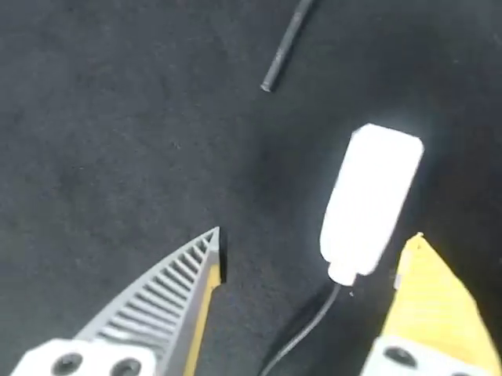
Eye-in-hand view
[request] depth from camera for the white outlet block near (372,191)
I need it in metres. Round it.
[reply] 0.12 m
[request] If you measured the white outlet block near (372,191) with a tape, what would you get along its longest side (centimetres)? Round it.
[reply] 6 cm
